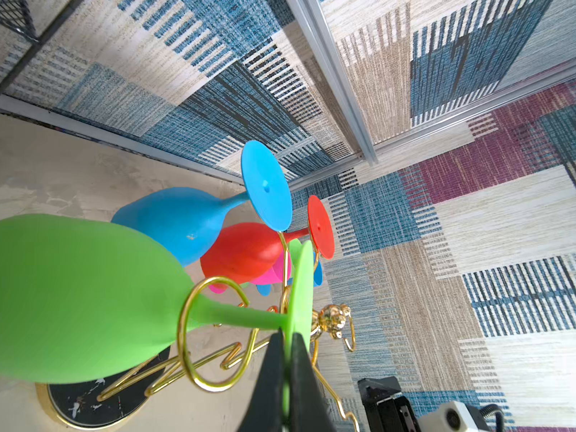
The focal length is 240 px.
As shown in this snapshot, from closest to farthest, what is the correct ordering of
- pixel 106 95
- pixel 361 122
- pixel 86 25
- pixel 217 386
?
pixel 217 386 → pixel 86 25 → pixel 106 95 → pixel 361 122

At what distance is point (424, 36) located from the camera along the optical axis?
0.406 metres

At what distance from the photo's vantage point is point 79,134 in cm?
38.2

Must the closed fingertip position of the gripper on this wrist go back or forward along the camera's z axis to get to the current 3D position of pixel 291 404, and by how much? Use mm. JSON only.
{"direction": "back", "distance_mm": 27}

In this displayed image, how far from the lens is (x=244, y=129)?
55.6 centimetres

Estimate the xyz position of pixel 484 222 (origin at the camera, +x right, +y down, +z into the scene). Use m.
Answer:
(0.552, 0.015, 0.680)

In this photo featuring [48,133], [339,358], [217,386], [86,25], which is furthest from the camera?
[339,358]

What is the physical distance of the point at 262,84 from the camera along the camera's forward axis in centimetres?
43.9

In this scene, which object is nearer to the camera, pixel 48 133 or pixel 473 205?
pixel 48 133

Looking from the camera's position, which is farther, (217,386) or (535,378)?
(535,378)

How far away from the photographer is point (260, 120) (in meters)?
0.543

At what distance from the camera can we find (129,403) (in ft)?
1.058

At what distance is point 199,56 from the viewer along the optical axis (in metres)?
0.356

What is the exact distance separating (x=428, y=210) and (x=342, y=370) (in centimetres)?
57.2

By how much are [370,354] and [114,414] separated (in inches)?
28.08

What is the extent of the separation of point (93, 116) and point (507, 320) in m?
1.023

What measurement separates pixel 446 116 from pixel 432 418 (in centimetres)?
70.6

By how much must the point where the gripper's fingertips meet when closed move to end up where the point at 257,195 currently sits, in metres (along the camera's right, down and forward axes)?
(-0.022, -0.063, 0.089)

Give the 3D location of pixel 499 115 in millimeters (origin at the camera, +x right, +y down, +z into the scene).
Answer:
(604, -270, 682)

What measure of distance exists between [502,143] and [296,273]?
2.797 ft

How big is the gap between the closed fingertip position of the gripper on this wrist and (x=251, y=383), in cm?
54.9

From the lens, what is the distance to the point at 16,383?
0.255 metres

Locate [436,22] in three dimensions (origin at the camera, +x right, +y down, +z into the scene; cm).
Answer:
(24.2, -29.4, 38.5)

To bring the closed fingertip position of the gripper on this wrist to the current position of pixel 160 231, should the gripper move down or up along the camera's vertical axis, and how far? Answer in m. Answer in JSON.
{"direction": "up", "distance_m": 0.036}

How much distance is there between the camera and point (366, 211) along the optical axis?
834mm

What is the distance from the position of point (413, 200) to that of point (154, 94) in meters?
0.737

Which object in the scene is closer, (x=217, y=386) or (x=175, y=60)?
(x=217, y=386)
